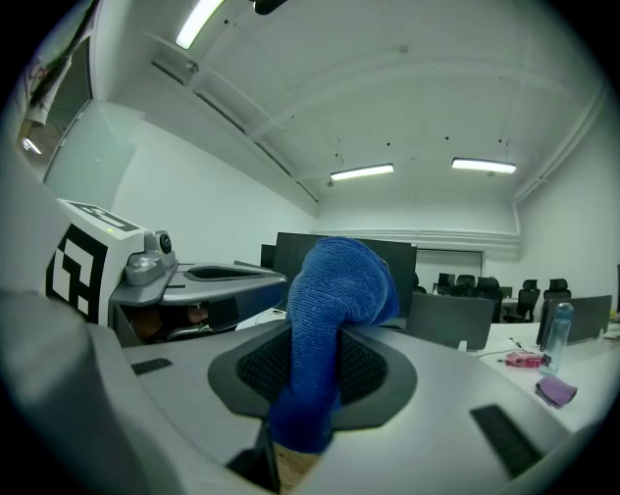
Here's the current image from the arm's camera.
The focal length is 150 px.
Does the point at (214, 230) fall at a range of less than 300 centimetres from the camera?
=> Yes
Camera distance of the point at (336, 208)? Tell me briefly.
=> It's roughly 411 centimetres from the lens.
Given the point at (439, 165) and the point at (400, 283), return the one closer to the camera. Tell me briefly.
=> The point at (400, 283).
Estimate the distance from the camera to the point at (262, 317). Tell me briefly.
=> Close to 75 centimetres.
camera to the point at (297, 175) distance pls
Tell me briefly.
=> Around 345 centimetres.
